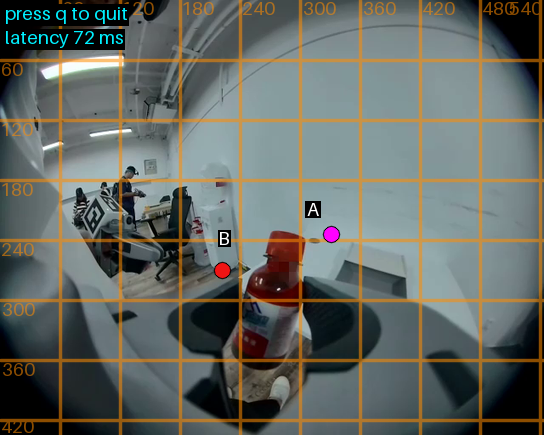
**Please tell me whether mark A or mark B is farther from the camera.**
mark B

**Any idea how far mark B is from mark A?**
approximately 117.0cm

